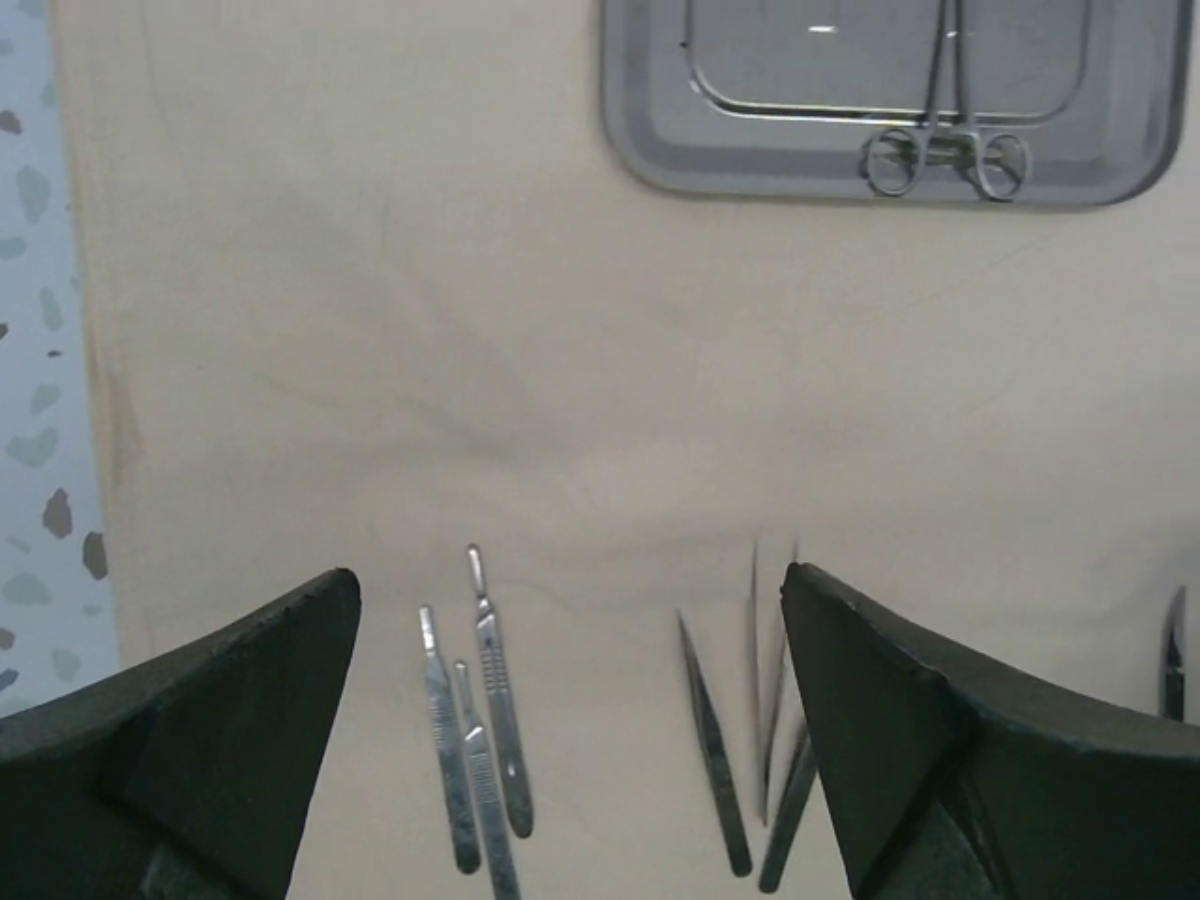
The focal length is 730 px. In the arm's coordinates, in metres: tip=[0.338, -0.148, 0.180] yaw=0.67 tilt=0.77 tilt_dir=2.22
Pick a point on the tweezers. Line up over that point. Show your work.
Tweezers: pixel (702, 704)
Going straight down, the gripper lands at: (576, 483)
Offset right in the image ≈ 0.056 m
Offset up in the image ≈ -0.098 m
Image right, in the arm's axes = (cos(yaw), sin(yaw)) = (cos(0.67), sin(0.67)) = (0.784, 0.621)
Image up, in the arm's axes = (-sin(yaw), cos(yaw)) = (-0.621, 0.784)
Move = offset right · image right + offset up · image up = 0.056 · (0.784, 0.621) + (-0.098) · (-0.621, 0.784) = (0.105, -0.042) m
New position = tip + move = (0.338, -0.148) + (0.105, -0.042) = (0.443, -0.190) m
Length of the move = √(0.105² + (-0.042)²) = 0.113 m
Lined up already (within 0.02 m)? 0.113 ≥ 0.02, so no
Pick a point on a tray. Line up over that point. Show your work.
Tray: pixel (732, 94)
Going straight down, the gripper lands at: (576, 483)
Offset right in the image ≈ 0.063 m
Offset up in the image ≈ 0.163 m
Image right, in the arm's axes = (cos(yaw), sin(yaw)) = (cos(0.67), sin(0.67)) = (0.784, 0.621)
Image up, in the arm's axes = (-sin(yaw), cos(yaw)) = (-0.621, 0.784)
Move = offset right · image right + offset up · image up = 0.063 · (0.784, 0.621) + 0.163 · (-0.621, 0.784) = (-0.052, 0.167) m
New position = tip + move = (0.338, -0.148) + (-0.052, 0.167) = (0.286, 0.019) m
Length of the move = √((-0.052)² + 0.167²) = 0.175 m
Lined up already (within 0.02 m)? 0.175 ≥ 0.02, so no
